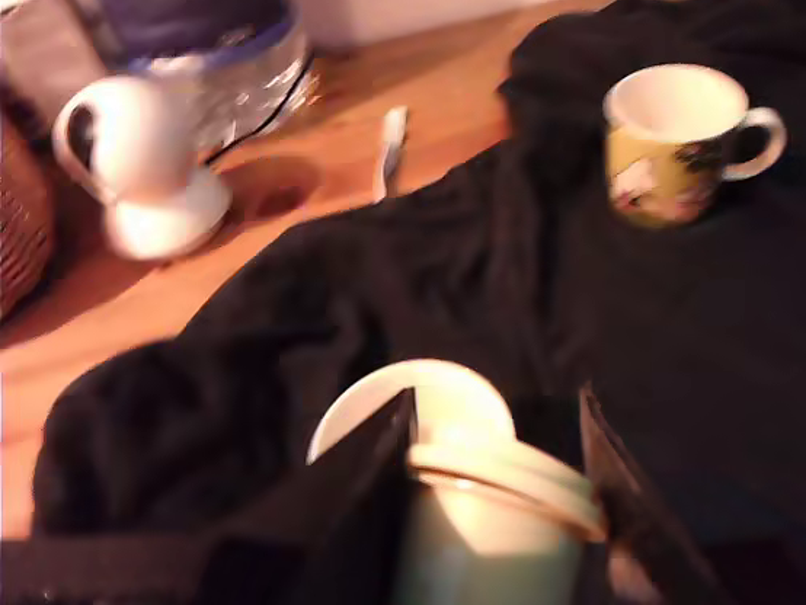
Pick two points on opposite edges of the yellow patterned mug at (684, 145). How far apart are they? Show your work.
Actual size ≈ 9.2 cm
Edge pixels: (634, 72), (715, 189)
Size in the image = sqrt((715 - 634)^2 + (189 - 72)^2) = 142 px
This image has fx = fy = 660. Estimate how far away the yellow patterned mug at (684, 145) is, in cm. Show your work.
Distance = focal length * actual size / size in the image = 660 * 9.2 / 142 = 42.8 cm
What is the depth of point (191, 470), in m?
0.33
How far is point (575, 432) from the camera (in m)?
0.34
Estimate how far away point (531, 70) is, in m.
0.56
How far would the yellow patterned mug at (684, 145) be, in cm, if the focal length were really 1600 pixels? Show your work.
Distance = focal length * actual size / size in the image = 1600 * 9.2 / 142 = 103.7 cm
